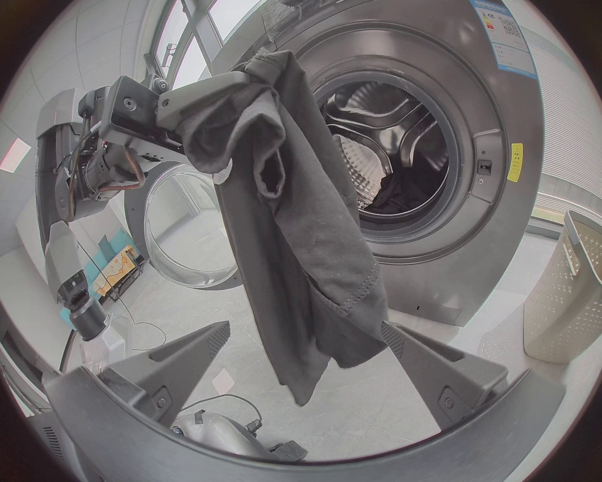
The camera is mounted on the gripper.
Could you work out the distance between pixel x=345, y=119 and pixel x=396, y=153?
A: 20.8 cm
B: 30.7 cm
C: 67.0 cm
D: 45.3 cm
A
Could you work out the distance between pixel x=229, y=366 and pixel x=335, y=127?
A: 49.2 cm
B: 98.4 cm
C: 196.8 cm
B
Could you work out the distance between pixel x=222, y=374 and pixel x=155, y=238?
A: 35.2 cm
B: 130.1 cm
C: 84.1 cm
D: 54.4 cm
D
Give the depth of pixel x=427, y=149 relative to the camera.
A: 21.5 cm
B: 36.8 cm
B
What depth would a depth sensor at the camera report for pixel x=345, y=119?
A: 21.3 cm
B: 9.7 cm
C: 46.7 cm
C
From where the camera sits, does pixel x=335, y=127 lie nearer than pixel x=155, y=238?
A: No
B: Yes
A
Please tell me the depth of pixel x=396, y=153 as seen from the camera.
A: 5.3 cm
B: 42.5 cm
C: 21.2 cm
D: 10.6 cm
B
